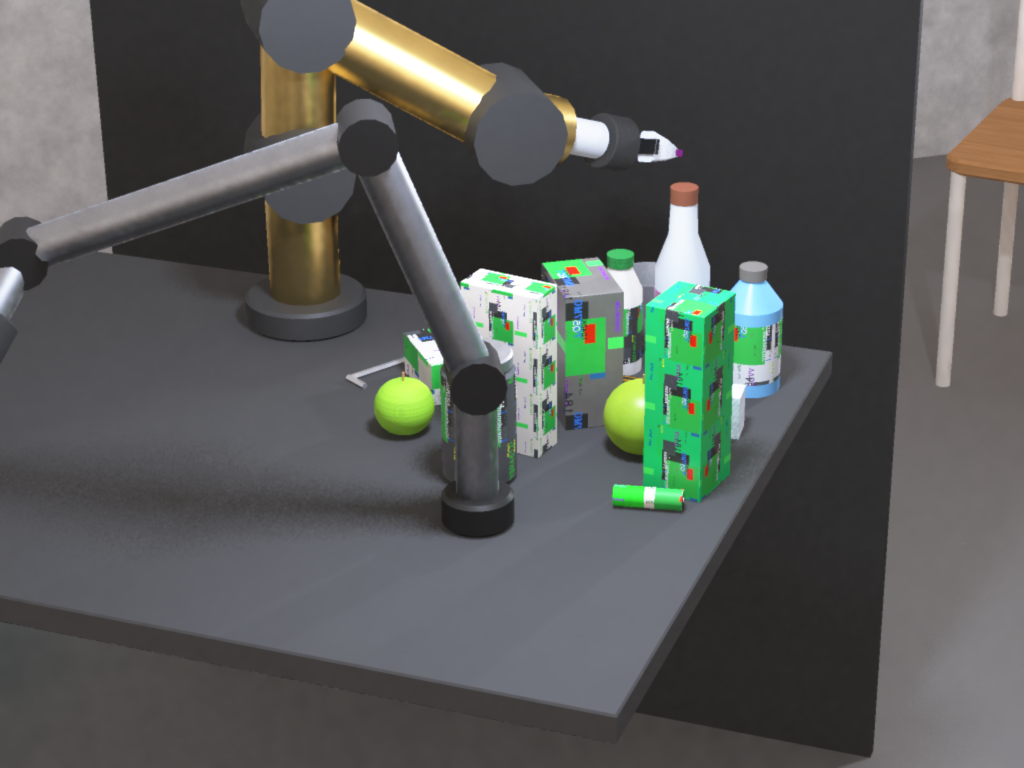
| estimated depth of the battery @ (648,497) | 2.3 m |
| depth to the bottle @ (757,332) | 2.5 m |
| the hex key @ (372,370) or the spot at pixel (381,285) in front | the hex key @ (372,370) |
| the spot at pixel (568,281) z-depth | 2.4 m |
| camera-to-box @ (586,339) distance | 2.4 m |
